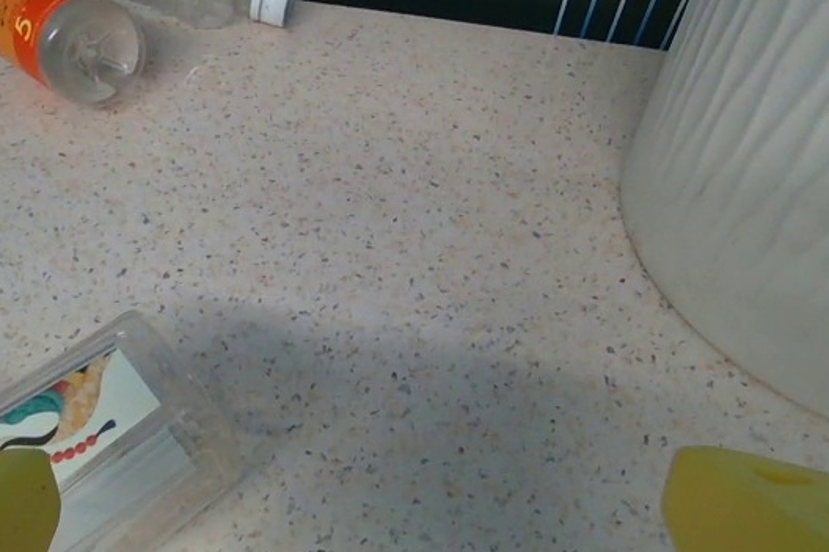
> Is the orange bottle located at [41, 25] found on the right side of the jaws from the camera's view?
no
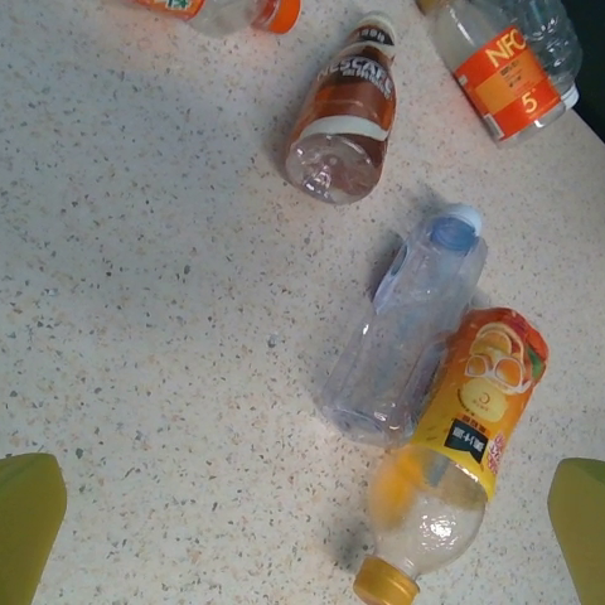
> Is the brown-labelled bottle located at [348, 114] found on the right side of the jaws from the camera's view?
yes
